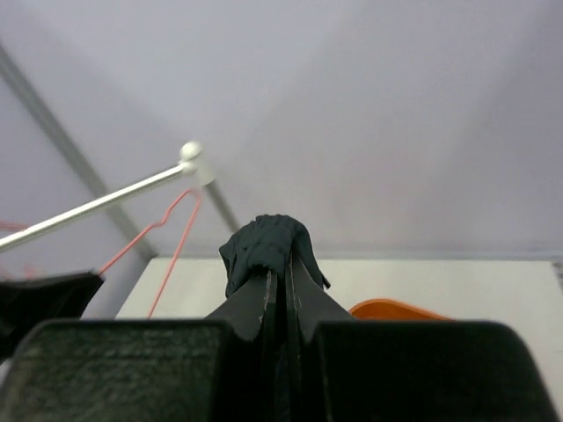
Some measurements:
[request] What's the distance to the surface at x=342, y=185 from the camera position? Answer in mm. Number only.
[reply] 786
[request] How far off is the surface at x=202, y=47 from whoever took this picture? Answer in mm. Number only.
[reply] 635
[request] Give me the depth of the surface at x=54, y=157. Answer in mm. Number only.
[reply] 864
